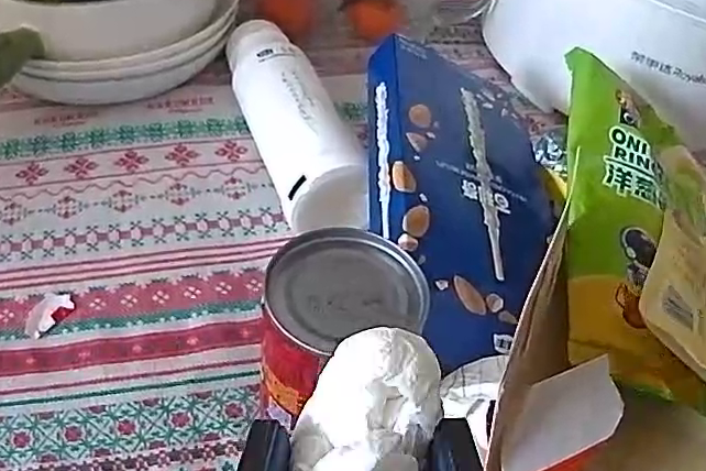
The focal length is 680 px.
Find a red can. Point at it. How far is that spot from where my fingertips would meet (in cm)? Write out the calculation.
Where the fingertips would meet: pixel (363, 444), depth ≈ 13.1 cm
Red can: pixel (337, 283), depth ≈ 20.1 cm
Ahead = object depth − fingertip depth = 20.1 − 13.1 = 7.0 cm
Right of the fingertips ≈ -0.8 cm
Down from the fingertips ≈ -3.0 cm
Total distance = √(ahead² + right² + down²) = √(7.0² + (-0.8)² + (-3.0)²) = 7.7 cm
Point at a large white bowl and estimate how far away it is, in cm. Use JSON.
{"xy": [153, 20], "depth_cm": 32.8}
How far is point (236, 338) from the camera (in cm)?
27.6
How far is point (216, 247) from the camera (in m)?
0.31
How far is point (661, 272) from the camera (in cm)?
24.3
